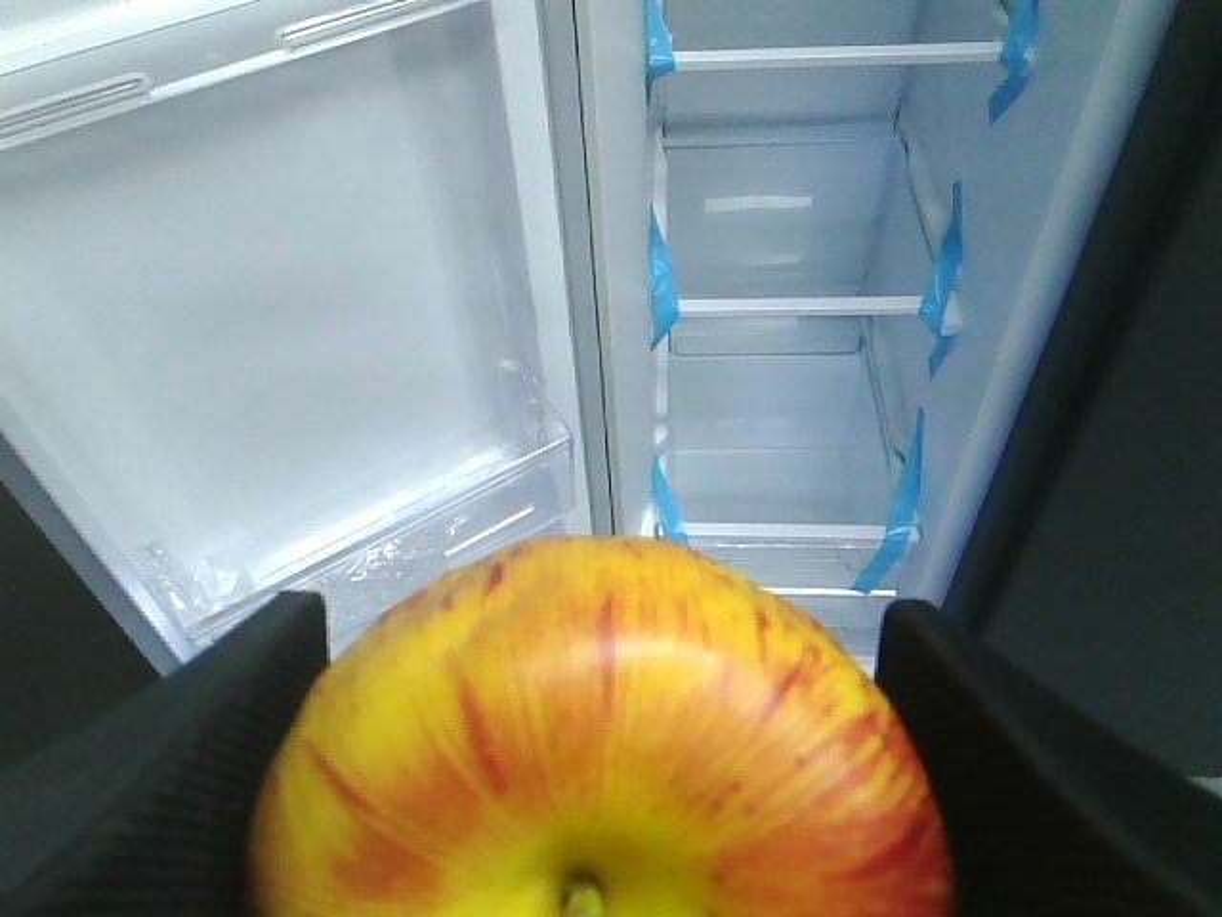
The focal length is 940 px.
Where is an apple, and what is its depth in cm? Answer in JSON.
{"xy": [602, 747], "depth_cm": 8.6}
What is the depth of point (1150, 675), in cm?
100.8
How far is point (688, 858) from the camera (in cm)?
8.6
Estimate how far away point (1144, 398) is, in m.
0.71
